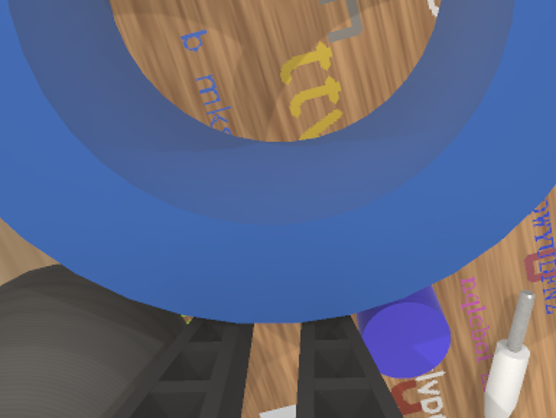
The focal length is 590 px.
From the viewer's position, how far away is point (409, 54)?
136mm

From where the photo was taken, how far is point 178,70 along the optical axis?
14.0cm

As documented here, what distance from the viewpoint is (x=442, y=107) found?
0.352ft

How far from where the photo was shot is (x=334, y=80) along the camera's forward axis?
140 millimetres

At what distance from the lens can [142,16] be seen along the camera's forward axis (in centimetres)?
13.5

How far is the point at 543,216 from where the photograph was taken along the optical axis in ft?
0.499

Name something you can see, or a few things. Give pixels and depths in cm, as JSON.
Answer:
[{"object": "plug", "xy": [509, 365], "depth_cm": 16.1}, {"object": "cap", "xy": [406, 334], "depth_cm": 13.6}, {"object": "ball", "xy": [32, 385], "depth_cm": 11.5}]
